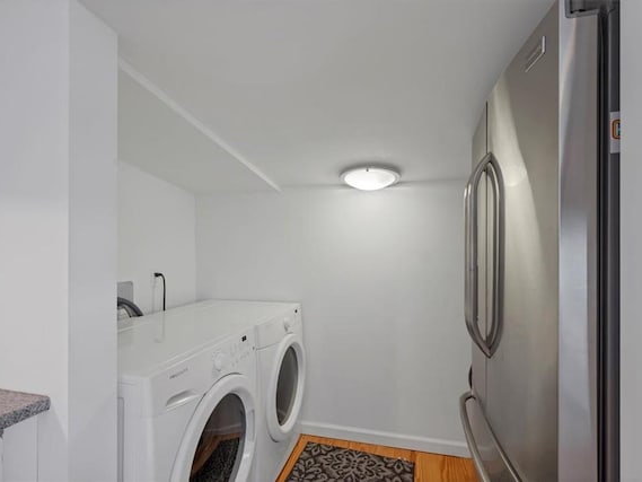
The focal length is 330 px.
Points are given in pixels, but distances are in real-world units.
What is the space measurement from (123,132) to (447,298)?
199 cm

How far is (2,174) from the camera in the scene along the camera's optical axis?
81 cm

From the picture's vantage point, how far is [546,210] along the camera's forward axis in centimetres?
65

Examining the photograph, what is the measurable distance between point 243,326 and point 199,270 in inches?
44.0

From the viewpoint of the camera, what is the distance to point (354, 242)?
2264 mm

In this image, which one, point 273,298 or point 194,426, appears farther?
point 273,298

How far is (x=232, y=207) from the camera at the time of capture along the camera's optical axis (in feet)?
7.98

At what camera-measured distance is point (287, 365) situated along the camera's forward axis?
2040 mm

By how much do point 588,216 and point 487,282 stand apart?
433 millimetres

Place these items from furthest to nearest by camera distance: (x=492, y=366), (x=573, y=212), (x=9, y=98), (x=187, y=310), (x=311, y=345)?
(x=311, y=345), (x=187, y=310), (x=492, y=366), (x=9, y=98), (x=573, y=212)

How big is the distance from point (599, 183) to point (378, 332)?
1.79 metres

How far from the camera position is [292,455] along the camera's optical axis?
209 cm

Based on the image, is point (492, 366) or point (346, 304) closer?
point (492, 366)

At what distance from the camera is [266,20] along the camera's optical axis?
2.81 ft

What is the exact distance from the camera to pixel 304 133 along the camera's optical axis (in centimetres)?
150

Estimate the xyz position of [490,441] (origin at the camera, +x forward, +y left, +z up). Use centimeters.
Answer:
(98, -50, -60)

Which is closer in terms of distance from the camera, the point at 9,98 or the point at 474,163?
the point at 9,98

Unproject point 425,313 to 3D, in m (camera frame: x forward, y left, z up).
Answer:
(2.18, -0.69, -0.48)

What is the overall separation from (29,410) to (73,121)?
0.65m

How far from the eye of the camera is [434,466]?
2020 mm

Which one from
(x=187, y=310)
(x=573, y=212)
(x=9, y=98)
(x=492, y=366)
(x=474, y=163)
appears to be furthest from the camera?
(x=187, y=310)

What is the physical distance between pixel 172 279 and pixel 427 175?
1.78 meters

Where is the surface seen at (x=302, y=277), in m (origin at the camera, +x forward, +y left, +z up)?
(2.34, 0.13, -0.26)
